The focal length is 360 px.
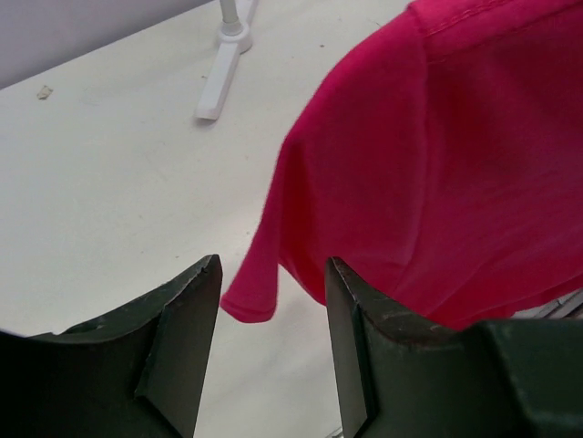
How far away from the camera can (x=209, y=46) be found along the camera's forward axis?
61.6 cm

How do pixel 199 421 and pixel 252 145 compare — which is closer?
pixel 199 421

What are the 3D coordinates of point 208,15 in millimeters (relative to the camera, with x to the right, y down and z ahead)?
(-141, -381, 652)

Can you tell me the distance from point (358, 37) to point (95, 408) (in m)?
0.670

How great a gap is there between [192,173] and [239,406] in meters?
0.307

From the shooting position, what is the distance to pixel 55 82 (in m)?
0.598

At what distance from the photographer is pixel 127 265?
0.456 m

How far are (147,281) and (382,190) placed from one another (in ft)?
1.220

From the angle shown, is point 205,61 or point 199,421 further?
point 205,61

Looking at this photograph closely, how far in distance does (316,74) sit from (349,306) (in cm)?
55.3

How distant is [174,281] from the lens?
0.111m

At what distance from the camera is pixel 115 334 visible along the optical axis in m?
0.068

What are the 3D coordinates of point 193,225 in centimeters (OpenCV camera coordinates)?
(-12.1, 0.5, 47.5)

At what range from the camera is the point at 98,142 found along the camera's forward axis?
0.540 meters

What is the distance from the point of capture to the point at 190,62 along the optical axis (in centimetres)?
60.3

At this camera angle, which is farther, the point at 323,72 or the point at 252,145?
the point at 323,72

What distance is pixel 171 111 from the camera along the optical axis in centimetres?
56.0
